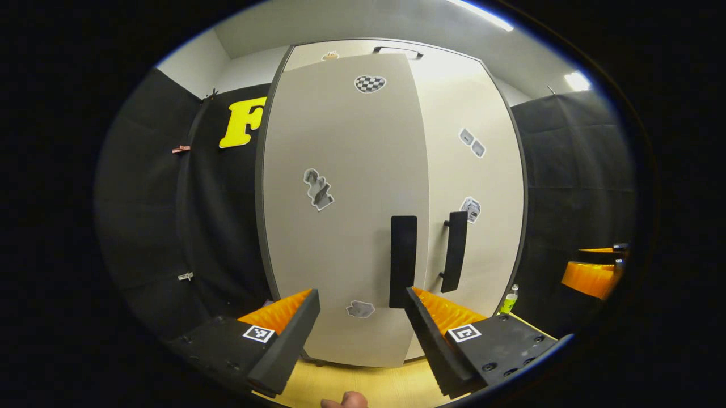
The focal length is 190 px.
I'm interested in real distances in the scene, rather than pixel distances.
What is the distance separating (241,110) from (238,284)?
1.025 meters

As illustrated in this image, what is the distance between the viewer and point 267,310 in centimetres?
9.1

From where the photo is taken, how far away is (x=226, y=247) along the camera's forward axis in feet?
2.193

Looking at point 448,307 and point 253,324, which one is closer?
point 253,324

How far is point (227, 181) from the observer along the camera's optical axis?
0.669 meters

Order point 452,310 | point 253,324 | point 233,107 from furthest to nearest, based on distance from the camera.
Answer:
point 233,107 → point 452,310 → point 253,324

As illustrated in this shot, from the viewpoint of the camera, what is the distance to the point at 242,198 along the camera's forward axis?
698 mm

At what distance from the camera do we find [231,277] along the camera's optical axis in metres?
0.667

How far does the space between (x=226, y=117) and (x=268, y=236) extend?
2.957ft

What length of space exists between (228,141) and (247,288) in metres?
0.837

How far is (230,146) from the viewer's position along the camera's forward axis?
2.173ft

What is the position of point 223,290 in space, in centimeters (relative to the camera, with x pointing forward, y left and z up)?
(63.7, 72.7, -50.3)

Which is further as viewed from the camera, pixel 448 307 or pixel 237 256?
pixel 237 256

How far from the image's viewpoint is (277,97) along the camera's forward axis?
0.240 metres

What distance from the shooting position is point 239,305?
2.185ft

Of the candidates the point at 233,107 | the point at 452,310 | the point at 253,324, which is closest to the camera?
the point at 253,324

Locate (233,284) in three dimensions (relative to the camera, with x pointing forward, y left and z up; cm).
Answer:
(67.0, 65.7, -45.4)

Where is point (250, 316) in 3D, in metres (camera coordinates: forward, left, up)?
(0.078, 0.072, -0.080)

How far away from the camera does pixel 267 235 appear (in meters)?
0.252

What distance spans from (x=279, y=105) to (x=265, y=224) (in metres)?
0.226

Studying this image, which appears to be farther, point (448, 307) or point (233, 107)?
point (233, 107)

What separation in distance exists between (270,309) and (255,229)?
75.6 centimetres

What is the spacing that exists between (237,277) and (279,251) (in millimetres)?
732
